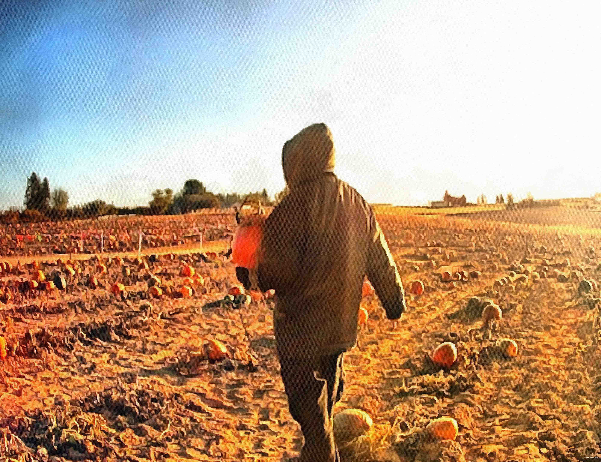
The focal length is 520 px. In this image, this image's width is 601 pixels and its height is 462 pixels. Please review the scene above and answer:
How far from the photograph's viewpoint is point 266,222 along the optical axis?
2059 mm

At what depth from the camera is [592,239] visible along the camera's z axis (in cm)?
399

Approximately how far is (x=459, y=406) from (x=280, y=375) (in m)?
1.11

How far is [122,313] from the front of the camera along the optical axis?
14.1 feet

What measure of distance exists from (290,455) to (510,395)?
1.50 meters

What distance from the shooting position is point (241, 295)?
14.4 feet

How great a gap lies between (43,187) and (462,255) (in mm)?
3183

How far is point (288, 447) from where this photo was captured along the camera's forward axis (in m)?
2.80

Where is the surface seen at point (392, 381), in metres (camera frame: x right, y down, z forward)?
(0.60, 0.99, 3.45)

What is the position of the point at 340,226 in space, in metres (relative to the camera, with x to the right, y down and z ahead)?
(0.16, -0.02, 2.06)

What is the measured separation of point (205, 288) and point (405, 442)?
243 centimetres

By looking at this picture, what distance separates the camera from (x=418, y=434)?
2.89 metres

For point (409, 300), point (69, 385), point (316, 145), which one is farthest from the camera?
point (409, 300)

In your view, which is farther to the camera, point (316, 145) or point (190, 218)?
point (190, 218)

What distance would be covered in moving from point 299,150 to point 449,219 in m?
2.06

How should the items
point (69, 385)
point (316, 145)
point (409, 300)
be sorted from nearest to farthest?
point (316, 145)
point (69, 385)
point (409, 300)

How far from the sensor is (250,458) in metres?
2.78

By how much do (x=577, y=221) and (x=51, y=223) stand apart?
155 inches

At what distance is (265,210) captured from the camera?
107 inches

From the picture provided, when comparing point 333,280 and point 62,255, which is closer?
point 333,280

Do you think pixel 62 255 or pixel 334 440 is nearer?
pixel 334 440

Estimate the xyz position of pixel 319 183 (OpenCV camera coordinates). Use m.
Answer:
(0.07, -0.18, 2.03)

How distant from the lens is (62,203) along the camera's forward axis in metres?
3.74
